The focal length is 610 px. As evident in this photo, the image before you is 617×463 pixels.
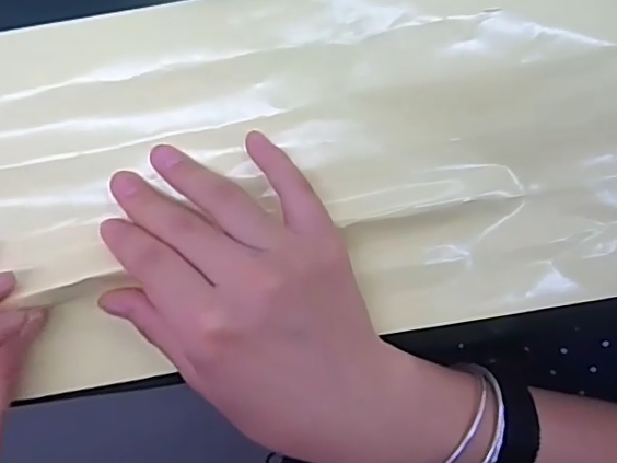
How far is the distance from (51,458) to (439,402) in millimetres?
894

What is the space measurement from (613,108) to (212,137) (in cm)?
18.0

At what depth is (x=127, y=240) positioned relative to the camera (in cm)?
26.3

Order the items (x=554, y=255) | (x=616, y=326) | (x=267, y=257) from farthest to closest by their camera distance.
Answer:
(x=616, y=326) → (x=554, y=255) → (x=267, y=257)

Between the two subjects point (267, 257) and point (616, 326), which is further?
point (616, 326)

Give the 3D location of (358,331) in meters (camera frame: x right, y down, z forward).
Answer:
(0.021, 0.041, 0.259)

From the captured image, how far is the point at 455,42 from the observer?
0.839ft

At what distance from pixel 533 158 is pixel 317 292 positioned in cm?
11.5

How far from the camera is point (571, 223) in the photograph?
0.27 metres

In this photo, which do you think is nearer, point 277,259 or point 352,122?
point 277,259

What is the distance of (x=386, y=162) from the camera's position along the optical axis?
0.27 metres

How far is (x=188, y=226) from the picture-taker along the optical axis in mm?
255

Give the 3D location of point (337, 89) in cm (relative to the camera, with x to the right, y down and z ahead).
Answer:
(1.3, -6.3, 26.8)

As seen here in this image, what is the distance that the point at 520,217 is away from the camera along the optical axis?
269 mm

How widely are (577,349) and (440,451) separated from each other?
159mm

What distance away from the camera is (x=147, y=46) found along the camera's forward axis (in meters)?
0.27

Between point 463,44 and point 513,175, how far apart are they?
0.07 metres

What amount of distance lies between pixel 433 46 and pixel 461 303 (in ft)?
0.38

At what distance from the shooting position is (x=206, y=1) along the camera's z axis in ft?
0.87

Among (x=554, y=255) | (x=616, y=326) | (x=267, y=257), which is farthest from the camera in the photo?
(x=616, y=326)

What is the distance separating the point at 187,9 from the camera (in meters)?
0.27

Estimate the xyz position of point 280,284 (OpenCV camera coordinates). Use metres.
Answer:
(-0.009, 0.019, 0.233)
